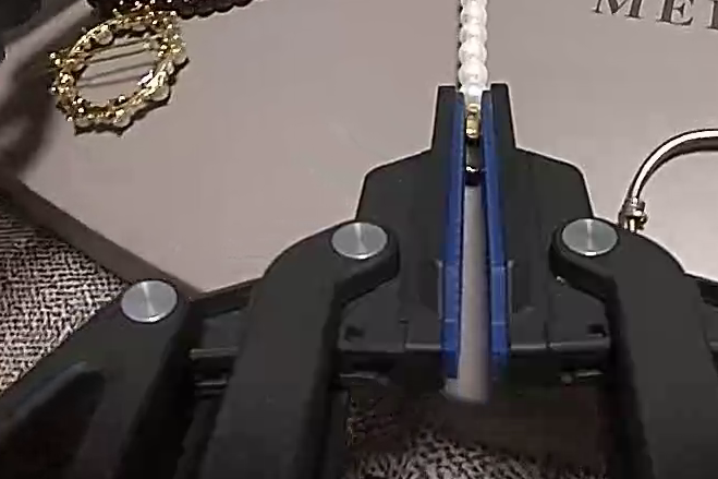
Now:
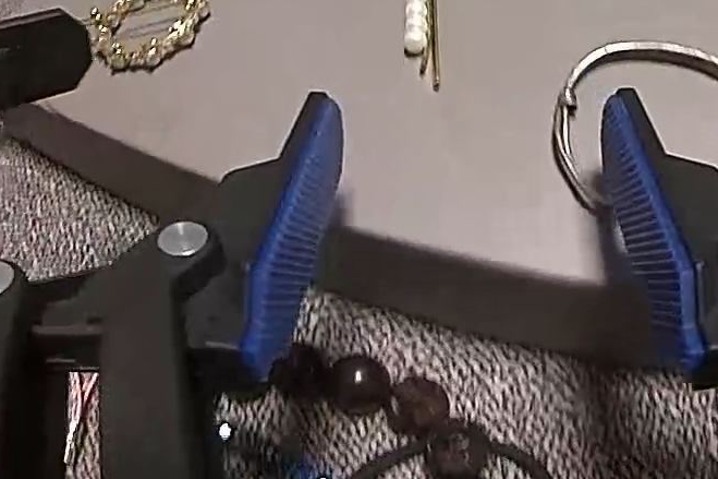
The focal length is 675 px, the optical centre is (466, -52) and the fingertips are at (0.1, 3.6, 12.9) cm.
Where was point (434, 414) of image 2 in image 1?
out of view
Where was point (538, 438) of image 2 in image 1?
out of view
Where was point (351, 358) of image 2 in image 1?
out of view
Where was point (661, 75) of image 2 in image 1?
out of view
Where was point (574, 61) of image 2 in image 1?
[643, 154]
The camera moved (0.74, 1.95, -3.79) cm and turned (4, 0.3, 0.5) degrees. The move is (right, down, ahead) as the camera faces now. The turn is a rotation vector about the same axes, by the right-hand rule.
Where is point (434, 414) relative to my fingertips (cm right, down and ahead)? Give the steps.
Match in image 1: out of view, so can't triangulate
Depth by eye ≈ 11.7 cm
Right of the camera ≈ -0.7 cm
Down from the camera ≈ 9.8 cm
Offset = (right, down, depth) − fingertips = (-0.7, 9.8, 11.7) − (0.1, 3.6, 12.9) = (-0.8, 6.2, -1.2) cm
Between the fingers? no
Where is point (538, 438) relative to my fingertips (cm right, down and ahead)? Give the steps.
Match in image 1: out of view, so can't triangulate
Depth by eye ≈ 11.6 cm
Right of the camera ≈ 1.5 cm
Down from the camera ≈ 10.5 cm
Offset = (right, down, depth) − fingertips = (1.5, 10.5, 11.6) − (0.1, 3.6, 12.9) = (1.4, 6.9, -1.3) cm
Between the fingers? no
